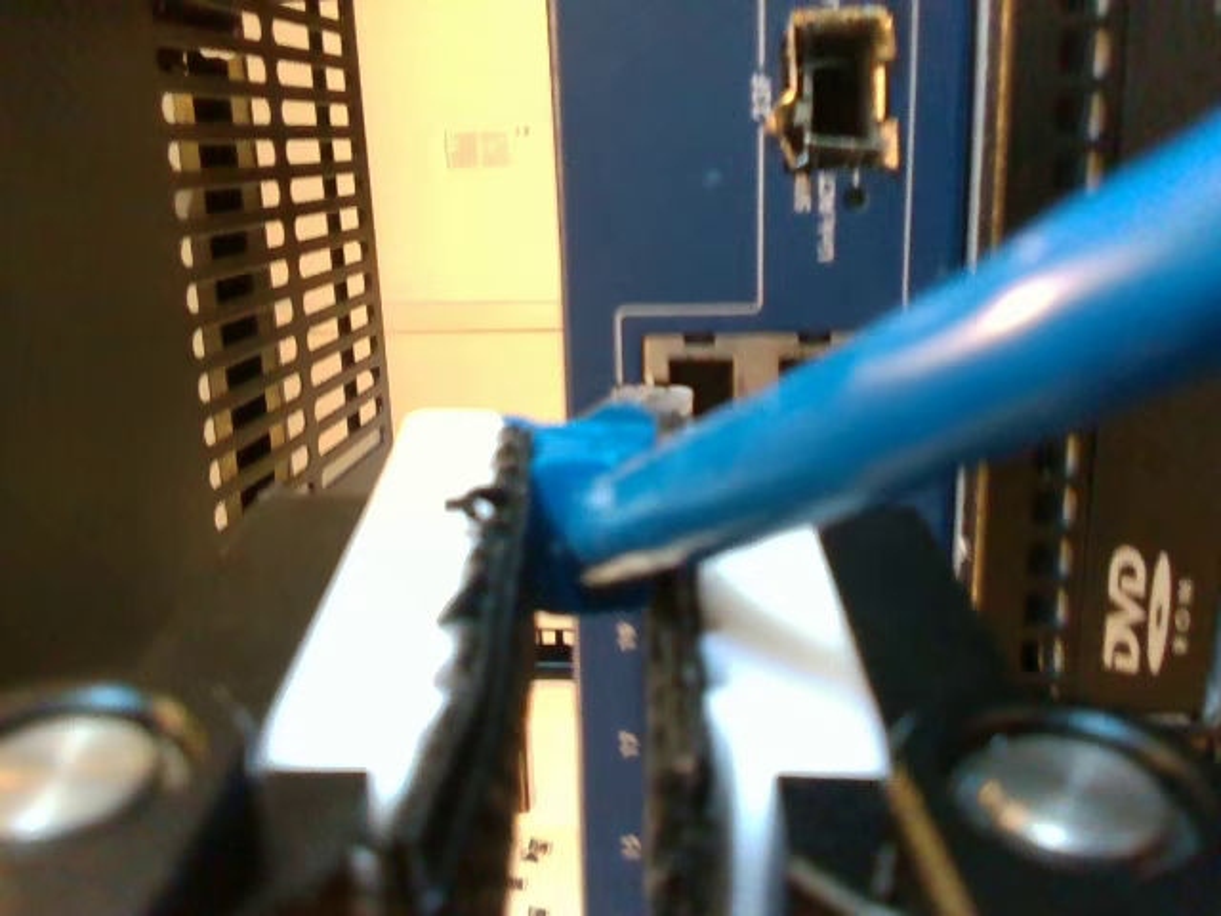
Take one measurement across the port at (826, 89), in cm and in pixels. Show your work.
Real size: about 1.1 cm
Opposite edges: (782, 90), (885, 88)
Size in pixels = sqrt((885 - 782)^2 + (90 - 88)^2) = 103 px
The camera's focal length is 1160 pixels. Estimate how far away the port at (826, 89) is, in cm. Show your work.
Depth = focal length * real size / size in pixels = 1160 * 1.1 / 103 = 12.4 cm
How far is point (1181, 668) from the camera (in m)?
0.132
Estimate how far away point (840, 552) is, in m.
0.089
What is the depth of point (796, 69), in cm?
12.7
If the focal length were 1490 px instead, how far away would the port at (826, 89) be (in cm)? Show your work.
Depth = focal length * real size / size in pixels = 1490 * 1.1 / 103 = 15.9 cm
